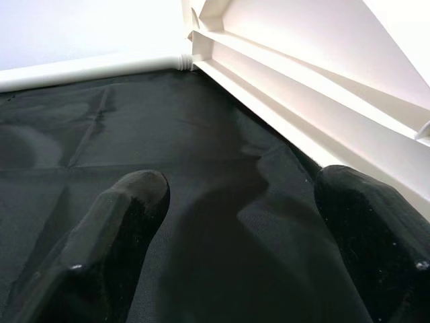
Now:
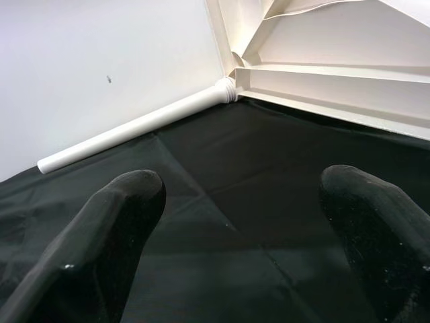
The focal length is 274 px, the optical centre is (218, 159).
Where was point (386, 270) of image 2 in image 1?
on the gripper
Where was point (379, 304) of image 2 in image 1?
on the gripper
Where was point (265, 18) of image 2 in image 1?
out of view
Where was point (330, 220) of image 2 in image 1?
on the gripper
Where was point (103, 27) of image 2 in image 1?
out of view
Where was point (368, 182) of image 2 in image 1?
on the gripper
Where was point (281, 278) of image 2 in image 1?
hidden
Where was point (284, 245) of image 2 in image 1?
hidden
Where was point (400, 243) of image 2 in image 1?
on the gripper
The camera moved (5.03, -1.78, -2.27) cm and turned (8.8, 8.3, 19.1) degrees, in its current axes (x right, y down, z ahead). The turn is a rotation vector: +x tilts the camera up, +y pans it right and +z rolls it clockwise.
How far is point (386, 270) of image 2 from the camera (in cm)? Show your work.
Match in image 1: it moves with the camera, so can't triangulate
Depth by eye ~ 6.6 cm
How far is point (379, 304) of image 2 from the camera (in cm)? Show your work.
Match in image 1: it moves with the camera, so can't triangulate
Depth by eye ~ 7.0 cm
